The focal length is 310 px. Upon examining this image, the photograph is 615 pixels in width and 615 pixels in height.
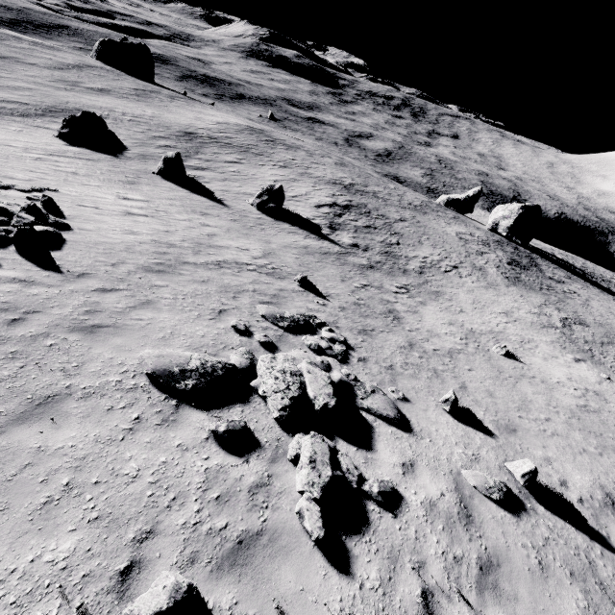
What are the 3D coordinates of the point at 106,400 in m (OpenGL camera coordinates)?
(-3.69, -1.70, -5.64)

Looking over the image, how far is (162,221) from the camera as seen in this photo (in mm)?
16547

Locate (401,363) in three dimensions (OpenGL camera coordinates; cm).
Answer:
(349, -210, -1147)

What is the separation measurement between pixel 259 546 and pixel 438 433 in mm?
5748

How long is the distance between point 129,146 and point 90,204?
20374 mm

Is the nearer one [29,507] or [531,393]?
[29,507]

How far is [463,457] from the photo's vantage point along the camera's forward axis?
770 centimetres

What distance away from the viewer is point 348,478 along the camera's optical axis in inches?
227

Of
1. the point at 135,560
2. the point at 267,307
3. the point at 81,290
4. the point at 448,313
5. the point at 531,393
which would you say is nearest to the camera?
the point at 135,560

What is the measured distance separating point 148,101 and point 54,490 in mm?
62700

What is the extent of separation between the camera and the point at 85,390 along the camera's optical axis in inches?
223

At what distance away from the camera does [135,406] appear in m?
5.71

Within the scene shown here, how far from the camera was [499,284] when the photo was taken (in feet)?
91.3

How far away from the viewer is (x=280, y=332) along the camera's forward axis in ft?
33.5

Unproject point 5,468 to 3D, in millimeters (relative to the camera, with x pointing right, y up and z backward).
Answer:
(-4116, -2192, -4188)

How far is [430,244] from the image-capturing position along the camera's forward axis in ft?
104

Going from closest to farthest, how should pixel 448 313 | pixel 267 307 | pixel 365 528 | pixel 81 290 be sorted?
pixel 365 528 → pixel 81 290 → pixel 267 307 → pixel 448 313

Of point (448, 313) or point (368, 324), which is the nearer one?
point (368, 324)

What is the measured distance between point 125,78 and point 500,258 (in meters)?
74.0

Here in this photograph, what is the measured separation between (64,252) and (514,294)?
30.9 metres

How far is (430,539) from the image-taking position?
5.37 m

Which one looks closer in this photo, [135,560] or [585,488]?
[135,560]

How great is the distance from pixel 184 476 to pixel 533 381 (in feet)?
50.8
